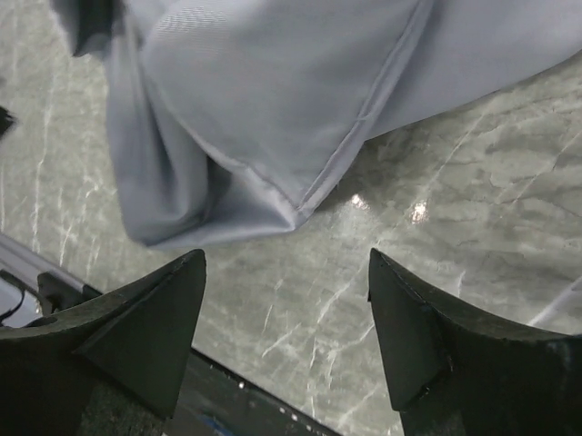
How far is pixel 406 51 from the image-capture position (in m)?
0.13

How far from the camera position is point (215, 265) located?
27.7cm

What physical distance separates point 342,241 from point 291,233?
0.118 feet

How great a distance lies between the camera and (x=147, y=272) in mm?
327

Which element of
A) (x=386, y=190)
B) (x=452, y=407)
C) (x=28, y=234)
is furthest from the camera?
(x=28, y=234)

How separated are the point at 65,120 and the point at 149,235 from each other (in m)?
0.19

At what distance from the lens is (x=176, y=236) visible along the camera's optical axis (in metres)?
0.24

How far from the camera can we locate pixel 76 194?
358mm

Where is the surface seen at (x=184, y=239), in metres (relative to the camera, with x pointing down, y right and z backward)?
(0.015, -0.075, -0.233)

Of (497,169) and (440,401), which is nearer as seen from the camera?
(440,401)

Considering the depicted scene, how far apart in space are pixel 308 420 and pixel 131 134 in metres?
0.24

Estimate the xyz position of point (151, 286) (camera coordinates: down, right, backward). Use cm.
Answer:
(2.0, -4.2, -10.2)

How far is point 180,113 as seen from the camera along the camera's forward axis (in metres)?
0.16

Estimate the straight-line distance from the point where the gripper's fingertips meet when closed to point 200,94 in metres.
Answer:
0.08

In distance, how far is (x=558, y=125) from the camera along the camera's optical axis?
14.9 cm

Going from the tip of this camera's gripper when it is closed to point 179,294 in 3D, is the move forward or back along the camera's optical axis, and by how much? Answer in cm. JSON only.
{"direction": "back", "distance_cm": 3.2}

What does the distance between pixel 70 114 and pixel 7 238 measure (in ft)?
0.85

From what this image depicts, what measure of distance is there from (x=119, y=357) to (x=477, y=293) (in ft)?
0.55

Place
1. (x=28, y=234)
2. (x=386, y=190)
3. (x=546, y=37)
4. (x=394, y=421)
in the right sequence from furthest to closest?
1. (x=28, y=234)
2. (x=394, y=421)
3. (x=386, y=190)
4. (x=546, y=37)

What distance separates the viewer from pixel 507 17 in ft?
0.45

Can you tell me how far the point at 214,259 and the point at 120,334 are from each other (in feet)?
0.65

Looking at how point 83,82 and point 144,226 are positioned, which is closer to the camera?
point 144,226

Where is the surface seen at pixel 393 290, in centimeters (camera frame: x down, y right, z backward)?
(2.3, 2.9, -10.9)

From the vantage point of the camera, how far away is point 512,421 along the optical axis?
0.05 meters

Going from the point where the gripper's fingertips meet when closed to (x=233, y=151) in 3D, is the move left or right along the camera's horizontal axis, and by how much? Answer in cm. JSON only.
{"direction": "left", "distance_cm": 2.7}

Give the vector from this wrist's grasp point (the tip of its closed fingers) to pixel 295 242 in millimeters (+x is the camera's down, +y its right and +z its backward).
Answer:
(-2, 3, -84)

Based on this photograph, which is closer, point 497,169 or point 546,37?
point 546,37
